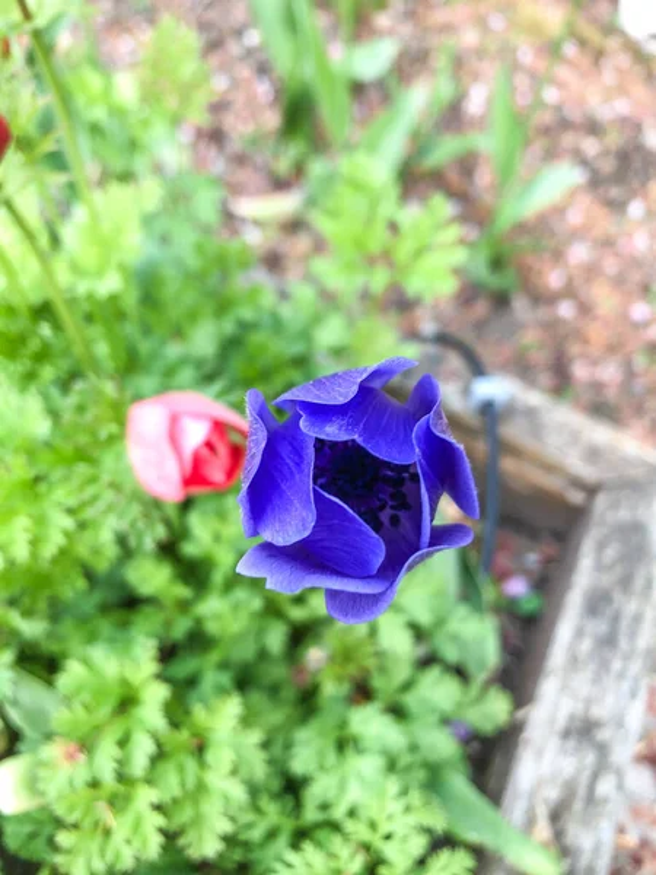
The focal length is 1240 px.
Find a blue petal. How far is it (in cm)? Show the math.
Location: (301, 570)
Edges: (241, 560), (388, 585)
Size in pixels = √((388 - 241)² + (585 - 560)²) = 149 px
Actual size ≈ 3.6 cm
Depth = focal length × actual size / size in pixels = 1240 × 3.6 / 149 = 30.0 cm
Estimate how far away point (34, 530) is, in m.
0.371
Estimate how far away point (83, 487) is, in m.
0.390
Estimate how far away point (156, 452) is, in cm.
35.7
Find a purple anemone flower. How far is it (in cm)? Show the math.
Location: (352, 489)
Edges: (299, 591), (410, 360)
Size in pixels = √((410 - 299)² + (591 - 360)²) = 256 px
Actual size ≈ 6.3 cm
Depth = focal length × actual size / size in pixels = 1240 × 6.3 / 256 = 30.5 cm
